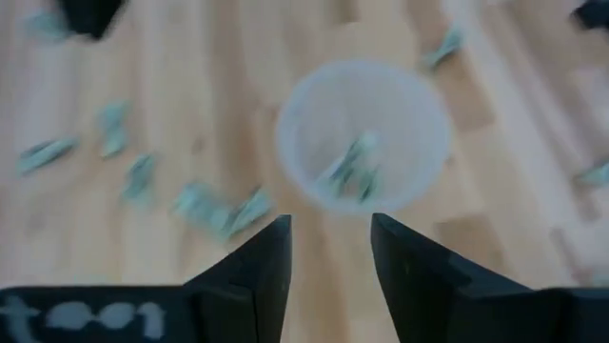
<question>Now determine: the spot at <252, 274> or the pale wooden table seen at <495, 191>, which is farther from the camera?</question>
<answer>pale wooden table seen at <495, 191></answer>
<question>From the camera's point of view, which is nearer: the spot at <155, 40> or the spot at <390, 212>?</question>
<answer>spot at <390, 212></answer>
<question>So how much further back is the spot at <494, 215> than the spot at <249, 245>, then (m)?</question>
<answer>0.175</answer>
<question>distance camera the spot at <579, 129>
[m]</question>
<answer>0.275</answer>
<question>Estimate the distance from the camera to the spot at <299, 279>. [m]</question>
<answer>0.249</answer>
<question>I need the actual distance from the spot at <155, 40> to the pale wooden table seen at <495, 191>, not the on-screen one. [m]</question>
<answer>0.379</answer>
